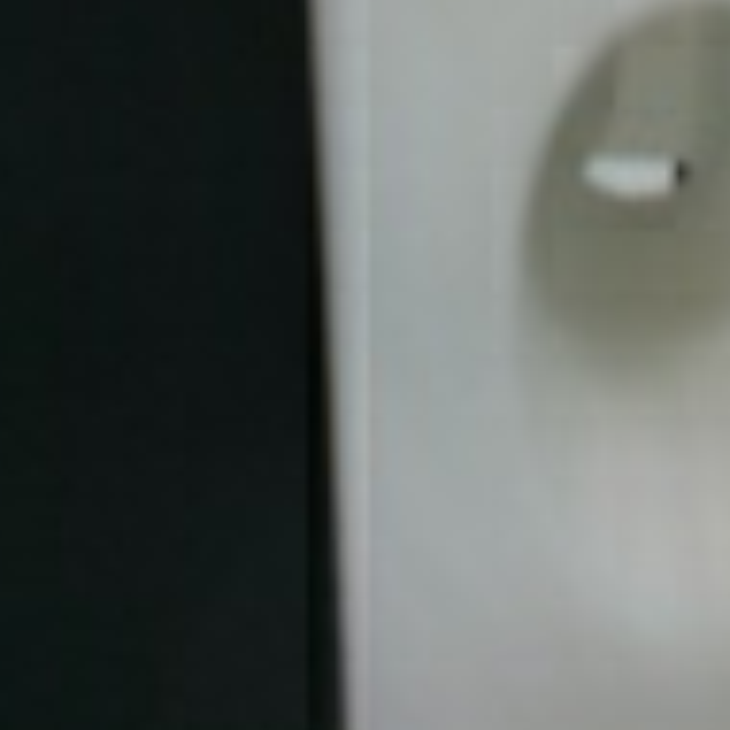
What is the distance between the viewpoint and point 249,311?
21.2cm

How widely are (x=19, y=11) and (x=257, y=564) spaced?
6.5cm

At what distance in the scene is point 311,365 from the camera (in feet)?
0.70

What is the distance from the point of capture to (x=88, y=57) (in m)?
0.21

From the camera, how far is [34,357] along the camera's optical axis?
8.68 inches

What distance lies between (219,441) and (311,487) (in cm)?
1.6

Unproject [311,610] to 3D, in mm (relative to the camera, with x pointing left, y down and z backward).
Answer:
(9, 24, -221)

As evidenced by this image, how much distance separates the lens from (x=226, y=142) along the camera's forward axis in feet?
0.68

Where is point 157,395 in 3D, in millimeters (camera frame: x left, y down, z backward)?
(35, 3, -218)

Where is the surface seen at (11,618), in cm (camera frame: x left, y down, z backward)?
(6.1, 2.5, -23.1)

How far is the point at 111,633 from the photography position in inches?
8.99

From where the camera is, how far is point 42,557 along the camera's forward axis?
0.747ft

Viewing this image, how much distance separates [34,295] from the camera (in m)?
0.22

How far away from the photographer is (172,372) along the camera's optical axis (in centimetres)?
21.7
